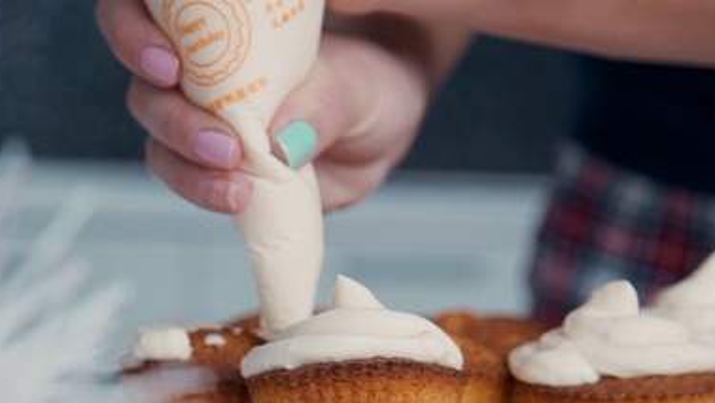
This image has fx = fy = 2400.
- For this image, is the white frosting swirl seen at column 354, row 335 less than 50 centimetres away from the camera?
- no
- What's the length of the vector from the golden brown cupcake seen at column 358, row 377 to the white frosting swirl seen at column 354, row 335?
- roughly 1.4 centimetres
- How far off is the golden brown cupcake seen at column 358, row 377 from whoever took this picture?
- It's roughly 70.1 centimetres from the lens.
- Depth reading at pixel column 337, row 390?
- 70.3 centimetres.
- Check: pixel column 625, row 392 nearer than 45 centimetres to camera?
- no
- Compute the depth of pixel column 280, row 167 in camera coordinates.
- It's 76.0 centimetres away.
